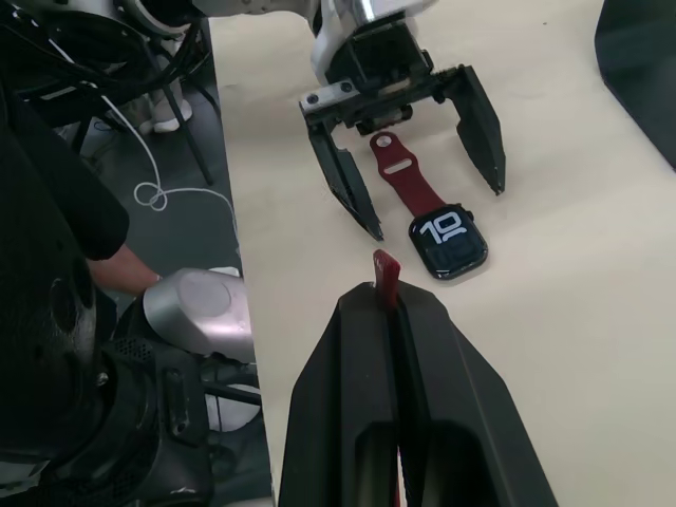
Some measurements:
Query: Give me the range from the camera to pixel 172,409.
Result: Around 287 millimetres
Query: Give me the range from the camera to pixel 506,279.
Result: Around 219 millimetres
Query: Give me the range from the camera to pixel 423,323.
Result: Around 73 millimetres
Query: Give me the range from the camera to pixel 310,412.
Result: Around 63 millimetres
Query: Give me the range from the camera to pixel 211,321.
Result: Around 395 millimetres
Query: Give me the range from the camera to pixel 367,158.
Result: Around 290 millimetres
